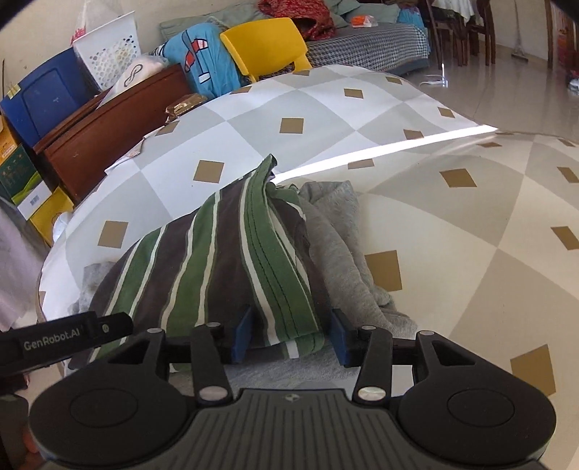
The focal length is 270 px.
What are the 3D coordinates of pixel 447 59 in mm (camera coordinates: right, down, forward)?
(1344, -1649, 1574)

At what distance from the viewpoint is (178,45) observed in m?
0.551

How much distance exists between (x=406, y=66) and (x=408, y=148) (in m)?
1.347

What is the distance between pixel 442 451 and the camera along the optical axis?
3.5cm

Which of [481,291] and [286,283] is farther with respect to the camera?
[481,291]

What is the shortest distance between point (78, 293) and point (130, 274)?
0.168 meters

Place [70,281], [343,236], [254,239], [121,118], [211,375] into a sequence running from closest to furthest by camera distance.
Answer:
[211,375]
[254,239]
[343,236]
[70,281]
[121,118]

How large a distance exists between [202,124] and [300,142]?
0.194 meters

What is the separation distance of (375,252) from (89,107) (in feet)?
2.766

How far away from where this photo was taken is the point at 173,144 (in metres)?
0.434

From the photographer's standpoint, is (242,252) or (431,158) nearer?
(242,252)

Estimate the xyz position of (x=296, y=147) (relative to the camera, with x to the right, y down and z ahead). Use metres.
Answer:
(0.010, -0.190, 0.468)

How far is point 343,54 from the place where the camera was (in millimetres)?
866

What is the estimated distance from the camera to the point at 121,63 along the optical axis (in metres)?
0.566

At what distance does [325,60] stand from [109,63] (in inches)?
29.65

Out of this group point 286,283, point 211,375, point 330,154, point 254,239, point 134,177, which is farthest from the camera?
point 330,154

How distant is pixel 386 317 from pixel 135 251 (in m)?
0.258

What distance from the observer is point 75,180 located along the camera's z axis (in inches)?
19.22

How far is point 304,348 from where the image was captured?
14.3 cm

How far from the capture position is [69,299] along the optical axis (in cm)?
29.7

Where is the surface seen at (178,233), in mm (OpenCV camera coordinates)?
(-122, -19, 274)

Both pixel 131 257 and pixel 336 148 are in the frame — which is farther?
pixel 336 148

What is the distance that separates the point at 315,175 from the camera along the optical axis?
413 millimetres
